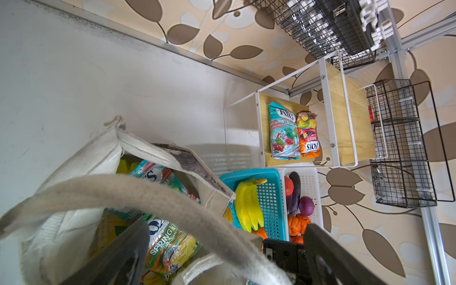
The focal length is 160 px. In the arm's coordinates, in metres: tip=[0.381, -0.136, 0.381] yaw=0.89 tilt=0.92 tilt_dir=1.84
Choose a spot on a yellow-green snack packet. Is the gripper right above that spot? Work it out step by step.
Yellow-green snack packet: at (170, 241)
Going straight down, the gripper lands at: (131, 197)
Offset right in the picture ≈ 0.047 m
Offset up in the picture ≈ -0.063 m
Picture right, in the arm's axes = (cos(yaw), sin(yaw)) = (cos(0.89), sin(0.89)) = (0.629, 0.777)
Picture up, in the arm's axes = (-sin(yaw), cos(yaw)) = (-0.777, 0.629)
Move = offset right × picture right + offset up × picture up = 0.047 × (0.629, 0.777) + (-0.063) × (-0.777, 0.629) = (0.079, -0.003) m
New position = tip + move = (0.381, -0.136) + (0.079, -0.003) = (0.460, -0.139) m
Distance to move = √(0.079² + (-0.003)²) = 0.079 m
Lined up (within 0.02 m)? 0.079 ≥ 0.02, so no
